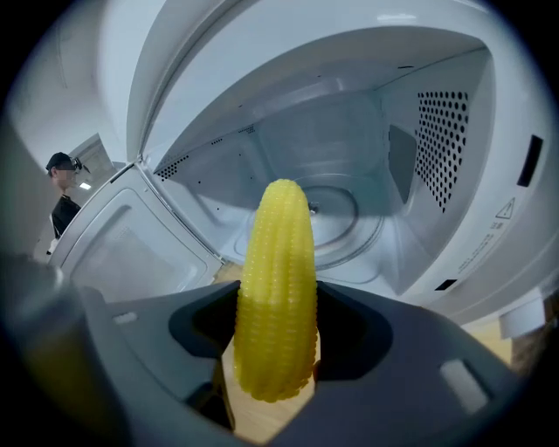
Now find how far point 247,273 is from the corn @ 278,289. Straight line: 23 mm.
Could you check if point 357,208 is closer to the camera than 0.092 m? No.
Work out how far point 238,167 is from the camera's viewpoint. Around 295 mm.
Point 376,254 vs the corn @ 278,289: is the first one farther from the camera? Yes.
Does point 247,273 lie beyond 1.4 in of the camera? Yes.
